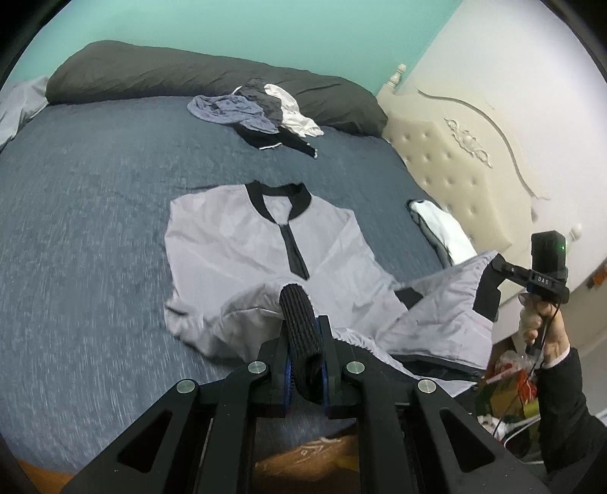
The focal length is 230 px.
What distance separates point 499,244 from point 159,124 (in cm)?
143.9

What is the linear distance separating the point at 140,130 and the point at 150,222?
0.409 m

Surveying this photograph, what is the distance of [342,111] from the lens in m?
1.029

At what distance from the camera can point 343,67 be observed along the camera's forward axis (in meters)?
1.040

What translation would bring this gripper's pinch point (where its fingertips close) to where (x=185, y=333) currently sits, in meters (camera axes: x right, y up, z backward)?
(-0.178, -0.078, -0.177)

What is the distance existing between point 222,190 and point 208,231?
4.71 inches

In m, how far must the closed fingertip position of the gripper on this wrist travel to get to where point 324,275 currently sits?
0.359

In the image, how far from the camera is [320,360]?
0.086 m

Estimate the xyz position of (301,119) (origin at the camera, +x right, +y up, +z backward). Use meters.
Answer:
(-0.012, 0.617, -0.912)

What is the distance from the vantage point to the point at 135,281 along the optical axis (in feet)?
1.030

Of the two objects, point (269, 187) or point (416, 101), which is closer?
point (269, 187)

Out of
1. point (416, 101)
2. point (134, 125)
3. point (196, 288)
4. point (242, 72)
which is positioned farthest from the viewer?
point (416, 101)

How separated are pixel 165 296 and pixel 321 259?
32.2 centimetres

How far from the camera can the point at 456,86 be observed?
81.0 cm

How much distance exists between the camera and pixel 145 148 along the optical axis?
1.579 feet

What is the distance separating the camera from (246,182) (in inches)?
22.63

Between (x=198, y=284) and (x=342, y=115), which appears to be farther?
(x=342, y=115)

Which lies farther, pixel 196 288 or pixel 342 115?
pixel 342 115

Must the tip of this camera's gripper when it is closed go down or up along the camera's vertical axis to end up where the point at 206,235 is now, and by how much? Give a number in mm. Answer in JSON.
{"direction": "up", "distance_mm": 80}

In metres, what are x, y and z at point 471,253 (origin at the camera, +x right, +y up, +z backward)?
(0.654, 0.021, -0.747)

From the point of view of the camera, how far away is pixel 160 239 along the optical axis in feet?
1.230

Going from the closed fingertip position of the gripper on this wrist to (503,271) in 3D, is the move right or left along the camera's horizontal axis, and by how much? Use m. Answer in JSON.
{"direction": "right", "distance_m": 0.308}

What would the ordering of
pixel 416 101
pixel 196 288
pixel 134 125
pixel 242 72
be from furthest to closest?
pixel 416 101 > pixel 242 72 > pixel 134 125 > pixel 196 288

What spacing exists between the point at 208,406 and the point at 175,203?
445 millimetres

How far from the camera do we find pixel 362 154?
1.056 metres

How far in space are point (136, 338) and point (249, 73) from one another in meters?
1.070

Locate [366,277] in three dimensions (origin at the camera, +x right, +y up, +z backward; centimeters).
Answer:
(14.4, -4.3, -53.0)
